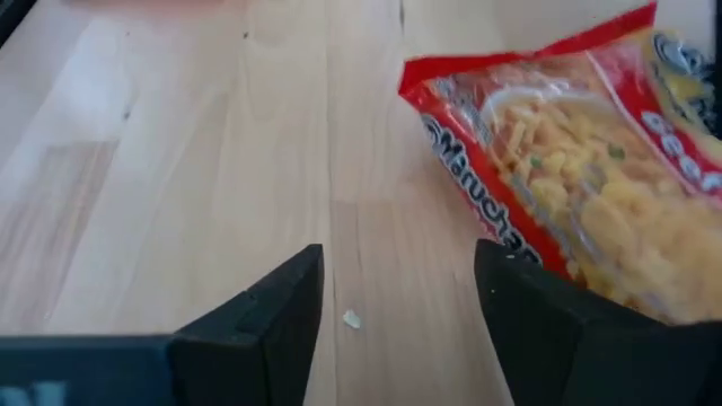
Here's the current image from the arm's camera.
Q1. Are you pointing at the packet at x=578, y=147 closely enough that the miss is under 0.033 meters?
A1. no

